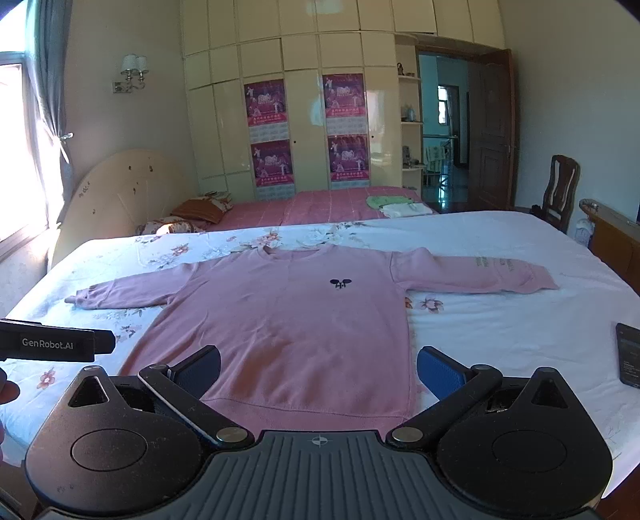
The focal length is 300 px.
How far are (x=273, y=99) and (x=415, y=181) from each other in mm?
1823

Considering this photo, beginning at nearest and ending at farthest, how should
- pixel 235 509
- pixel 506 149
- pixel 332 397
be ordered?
pixel 235 509 < pixel 332 397 < pixel 506 149

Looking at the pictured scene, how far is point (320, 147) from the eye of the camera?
2.789m

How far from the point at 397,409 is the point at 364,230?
62.3 cm

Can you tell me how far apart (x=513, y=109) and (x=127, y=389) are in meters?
3.487

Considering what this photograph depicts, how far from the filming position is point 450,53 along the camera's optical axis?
2.612 meters

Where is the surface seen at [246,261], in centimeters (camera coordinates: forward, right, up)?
(77.8, -19.6, 4.2)

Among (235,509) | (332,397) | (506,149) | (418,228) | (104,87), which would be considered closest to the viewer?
(235,509)

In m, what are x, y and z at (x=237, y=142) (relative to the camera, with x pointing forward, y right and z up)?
(2.732, -0.844, 1.362)

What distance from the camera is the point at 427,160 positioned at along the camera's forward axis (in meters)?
4.033

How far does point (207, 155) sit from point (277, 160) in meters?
0.754

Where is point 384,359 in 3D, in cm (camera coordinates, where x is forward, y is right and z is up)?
(43.4, 9.6, -12.4)

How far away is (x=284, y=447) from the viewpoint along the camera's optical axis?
5.4 centimetres

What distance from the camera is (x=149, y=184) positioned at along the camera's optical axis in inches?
75.08

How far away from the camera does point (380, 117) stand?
8.686 feet

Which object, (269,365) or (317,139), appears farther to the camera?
(317,139)

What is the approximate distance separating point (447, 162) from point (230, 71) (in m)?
3.559

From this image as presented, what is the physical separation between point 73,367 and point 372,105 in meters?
3.032

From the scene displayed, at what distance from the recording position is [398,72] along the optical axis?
2.499 m

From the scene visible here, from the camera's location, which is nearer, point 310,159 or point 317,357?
point 317,357

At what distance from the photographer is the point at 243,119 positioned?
2621 millimetres

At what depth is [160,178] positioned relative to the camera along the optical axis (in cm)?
205.2

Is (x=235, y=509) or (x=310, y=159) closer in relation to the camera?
(x=235, y=509)
